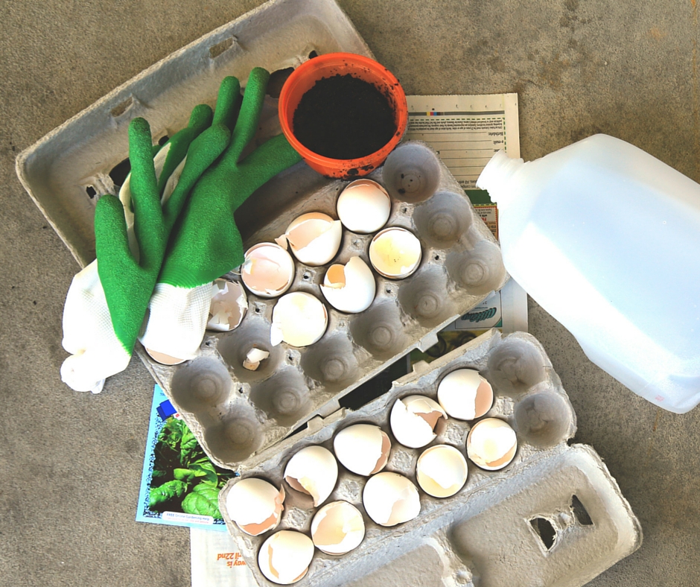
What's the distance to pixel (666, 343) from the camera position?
Approximately 49.2 centimetres.
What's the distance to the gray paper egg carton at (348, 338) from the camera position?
Approximately 53.2 centimetres.
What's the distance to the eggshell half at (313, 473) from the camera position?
Approximately 50.2 centimetres.
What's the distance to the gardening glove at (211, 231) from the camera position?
Approximately 50.3 centimetres.
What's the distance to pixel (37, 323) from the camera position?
Approximately 57.8 centimetres.
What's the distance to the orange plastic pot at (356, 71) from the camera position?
Approximately 53.5 centimetres.
